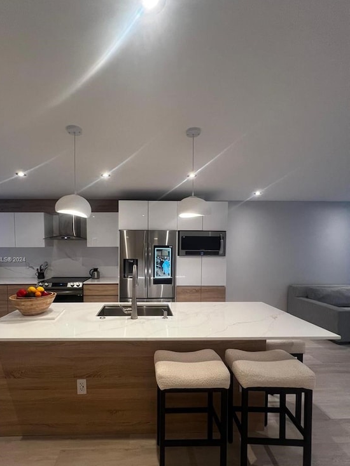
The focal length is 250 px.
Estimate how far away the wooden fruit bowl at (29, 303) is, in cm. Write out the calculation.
Endpoints: (9, 299), (55, 296)
Real size ≈ 37.4 cm
Size in pixels = √((55 - 9)² + (299 - 296)²) = 46 px
Depth = focal length · real size / size in pixels = 250 · 37.4 / 46 = 203.3 cm
